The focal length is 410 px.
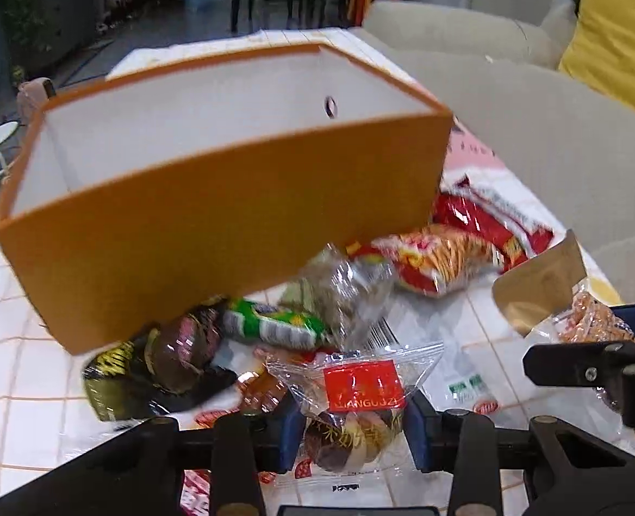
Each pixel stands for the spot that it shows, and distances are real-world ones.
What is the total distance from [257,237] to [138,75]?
22.2 centimetres

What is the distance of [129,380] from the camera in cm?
20.2

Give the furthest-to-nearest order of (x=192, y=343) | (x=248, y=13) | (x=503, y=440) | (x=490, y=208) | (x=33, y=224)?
1. (x=248, y=13)
2. (x=490, y=208)
3. (x=192, y=343)
4. (x=33, y=224)
5. (x=503, y=440)

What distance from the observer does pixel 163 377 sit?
0.21m

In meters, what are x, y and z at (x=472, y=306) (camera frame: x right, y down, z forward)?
(0.112, 0.034, 0.277)

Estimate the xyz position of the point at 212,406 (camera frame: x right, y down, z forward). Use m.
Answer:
(-0.062, 0.084, 0.217)

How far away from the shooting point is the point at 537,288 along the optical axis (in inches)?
6.35

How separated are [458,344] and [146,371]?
7.57 inches

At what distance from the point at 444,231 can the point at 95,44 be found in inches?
155.89

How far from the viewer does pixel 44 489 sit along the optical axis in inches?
2.18

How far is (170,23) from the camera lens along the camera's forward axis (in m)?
3.34

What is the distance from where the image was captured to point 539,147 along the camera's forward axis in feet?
1.64

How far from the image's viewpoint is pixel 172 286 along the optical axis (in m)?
0.24

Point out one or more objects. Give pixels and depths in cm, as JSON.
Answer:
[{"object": "green packet", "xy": [274, 323], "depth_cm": 22.6}, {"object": "open orange box", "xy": [225, 219], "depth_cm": 22.8}, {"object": "striped chip bag", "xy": [437, 258], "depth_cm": 24.4}, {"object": "dark packet", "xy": [160, 366], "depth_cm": 20.8}, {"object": "red label", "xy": [356, 399], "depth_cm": 13.0}]

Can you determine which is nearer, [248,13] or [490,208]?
[490,208]

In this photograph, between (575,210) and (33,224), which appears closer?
(33,224)

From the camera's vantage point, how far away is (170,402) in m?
0.21

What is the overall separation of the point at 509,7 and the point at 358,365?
2.97 metres
